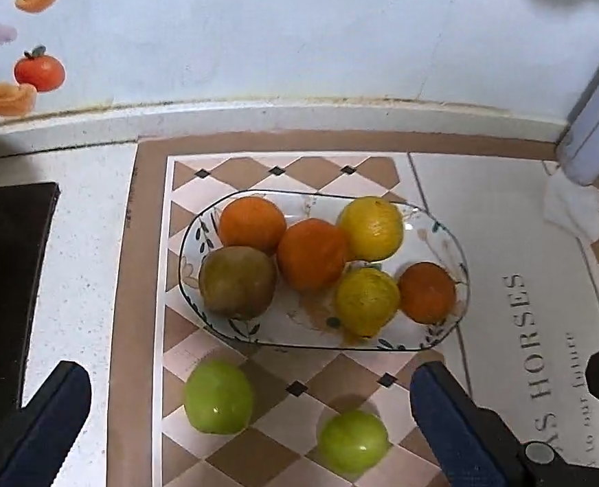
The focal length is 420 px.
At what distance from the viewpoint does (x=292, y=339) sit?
36.1cm

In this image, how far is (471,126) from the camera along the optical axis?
53.0 centimetres

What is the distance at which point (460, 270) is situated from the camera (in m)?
0.405

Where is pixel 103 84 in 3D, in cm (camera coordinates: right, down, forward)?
(-21.7, -18.1, 41.5)

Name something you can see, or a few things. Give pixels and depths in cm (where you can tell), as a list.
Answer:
- brownish fruit (238, 281): 33.0 cm
- oval glass plate (413, 242)

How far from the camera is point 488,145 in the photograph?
54.1 cm

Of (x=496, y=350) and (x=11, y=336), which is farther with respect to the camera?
(x=496, y=350)

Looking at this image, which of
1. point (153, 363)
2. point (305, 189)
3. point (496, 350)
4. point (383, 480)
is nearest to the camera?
point (383, 480)

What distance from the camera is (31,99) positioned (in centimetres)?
40.5

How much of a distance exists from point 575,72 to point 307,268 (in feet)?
1.547

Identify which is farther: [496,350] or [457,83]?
[457,83]

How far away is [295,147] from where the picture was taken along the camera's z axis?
0.497 m

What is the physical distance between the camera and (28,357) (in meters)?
0.335

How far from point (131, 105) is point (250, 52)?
156 millimetres

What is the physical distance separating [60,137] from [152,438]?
0.370 m

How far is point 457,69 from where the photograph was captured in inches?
18.05

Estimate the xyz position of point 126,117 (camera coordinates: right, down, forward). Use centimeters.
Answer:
(-20.0, -14.9, 44.9)

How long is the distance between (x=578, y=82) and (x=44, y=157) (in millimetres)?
735
